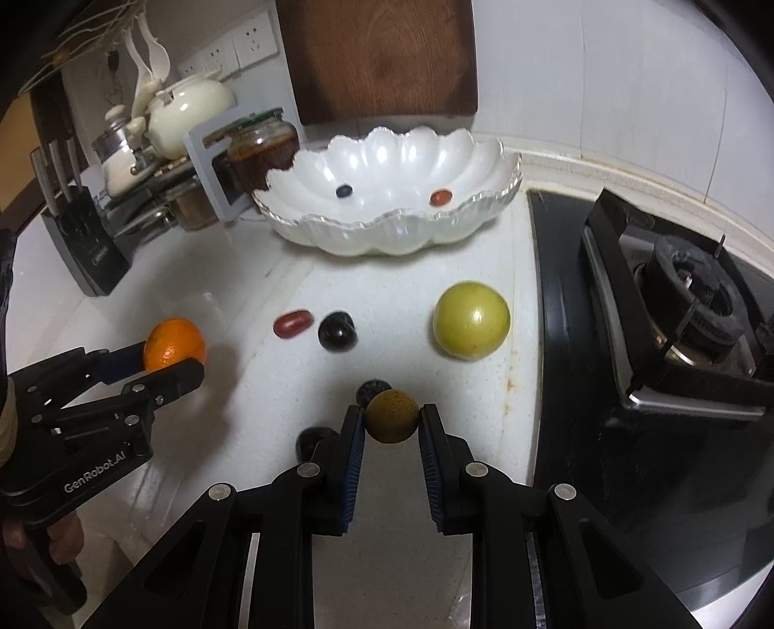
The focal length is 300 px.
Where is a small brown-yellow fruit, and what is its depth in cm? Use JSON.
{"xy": [392, 416], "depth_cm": 11.0}
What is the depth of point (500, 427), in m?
0.158
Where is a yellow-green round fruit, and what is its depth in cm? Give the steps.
Position in the image: (470, 321)
Endpoints: (452, 357), (488, 286)
Apparent size = √((488 − 452)² + (357 − 286)²) = 80 px
Real size ≈ 4.7 cm
Distance = focal length × real size / apparent size = 300 × 4.7 / 80 = 17.6 cm
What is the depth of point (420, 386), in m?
0.184
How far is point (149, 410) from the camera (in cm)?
10.0
